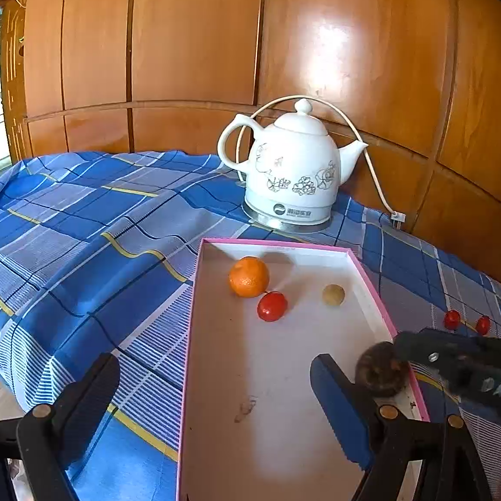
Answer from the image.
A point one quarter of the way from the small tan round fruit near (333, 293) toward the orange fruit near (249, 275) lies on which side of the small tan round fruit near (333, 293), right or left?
Left.
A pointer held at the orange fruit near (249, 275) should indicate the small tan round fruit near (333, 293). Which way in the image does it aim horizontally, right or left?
Right.
